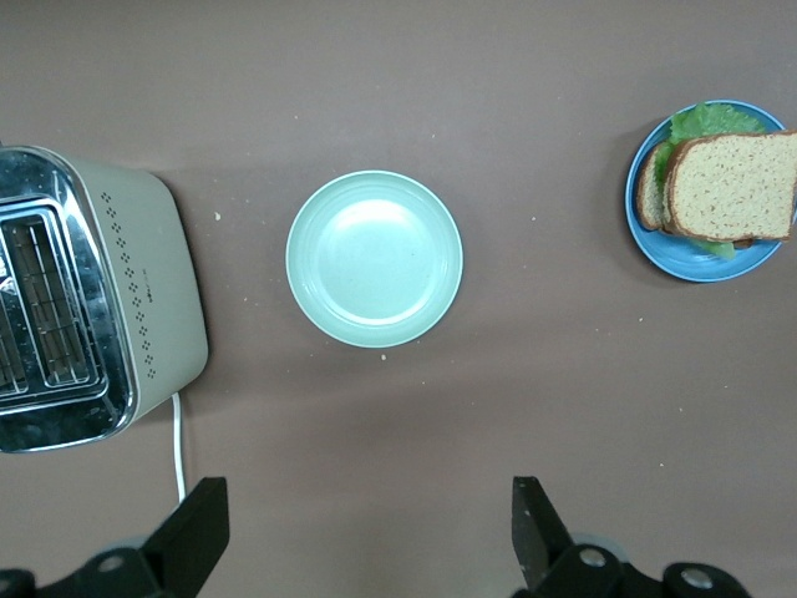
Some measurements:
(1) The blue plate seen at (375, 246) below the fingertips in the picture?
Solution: No.
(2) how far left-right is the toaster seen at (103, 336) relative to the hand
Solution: 23.5 cm left.
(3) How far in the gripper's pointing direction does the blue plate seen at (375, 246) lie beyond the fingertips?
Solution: 40.3 cm.
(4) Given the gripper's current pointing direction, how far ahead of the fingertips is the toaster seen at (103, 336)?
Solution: 23.0 cm.
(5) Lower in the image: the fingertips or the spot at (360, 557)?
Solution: The spot at (360, 557).
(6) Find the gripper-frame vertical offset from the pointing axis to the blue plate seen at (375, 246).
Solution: 9.4 cm up.
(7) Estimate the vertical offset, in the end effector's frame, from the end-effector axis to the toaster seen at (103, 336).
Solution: 1.5 cm up.
